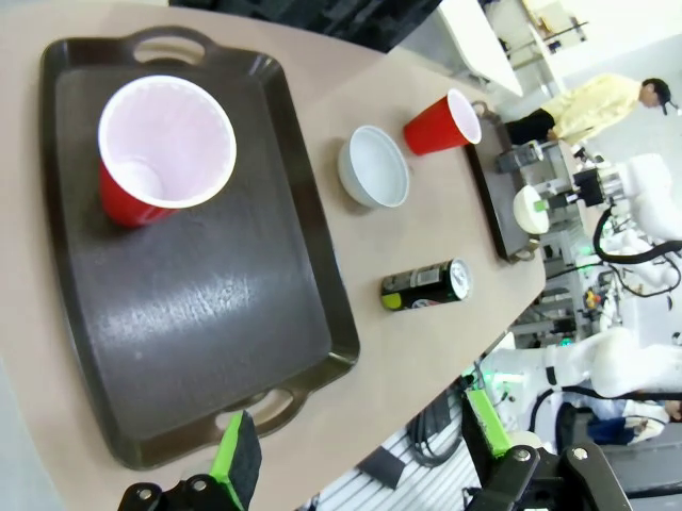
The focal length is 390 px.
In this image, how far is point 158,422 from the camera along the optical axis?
0.995ft

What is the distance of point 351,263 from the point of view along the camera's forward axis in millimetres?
519

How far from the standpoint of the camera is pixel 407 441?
2.557 ft

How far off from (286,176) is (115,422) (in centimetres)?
33.2

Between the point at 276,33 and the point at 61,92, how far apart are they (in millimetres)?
329

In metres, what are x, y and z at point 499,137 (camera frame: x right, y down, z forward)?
(0.448, -0.339, 0.938)

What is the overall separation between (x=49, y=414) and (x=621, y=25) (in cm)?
390.0

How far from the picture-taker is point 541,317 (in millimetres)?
2492

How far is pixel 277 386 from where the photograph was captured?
0.403 meters

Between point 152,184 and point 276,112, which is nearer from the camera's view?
point 152,184

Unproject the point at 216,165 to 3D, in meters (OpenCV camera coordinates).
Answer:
(-0.087, -0.074, 0.276)

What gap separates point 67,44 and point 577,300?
287.2cm

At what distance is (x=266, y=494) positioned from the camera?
0.357m

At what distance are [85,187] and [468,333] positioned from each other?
65.1 cm

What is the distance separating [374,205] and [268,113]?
0.624 feet

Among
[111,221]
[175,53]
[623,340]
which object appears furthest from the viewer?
[623,340]

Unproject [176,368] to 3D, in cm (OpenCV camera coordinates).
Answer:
(-14.4, 9.7, 32.8)

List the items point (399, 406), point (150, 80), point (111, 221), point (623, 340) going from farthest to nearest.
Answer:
point (623, 340)
point (399, 406)
point (111, 221)
point (150, 80)

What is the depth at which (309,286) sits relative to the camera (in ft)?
1.501

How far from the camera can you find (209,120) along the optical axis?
0.270 meters

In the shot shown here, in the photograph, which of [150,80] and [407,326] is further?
[407,326]

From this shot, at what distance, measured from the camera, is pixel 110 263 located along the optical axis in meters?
0.303

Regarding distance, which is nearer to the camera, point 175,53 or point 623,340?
point 175,53
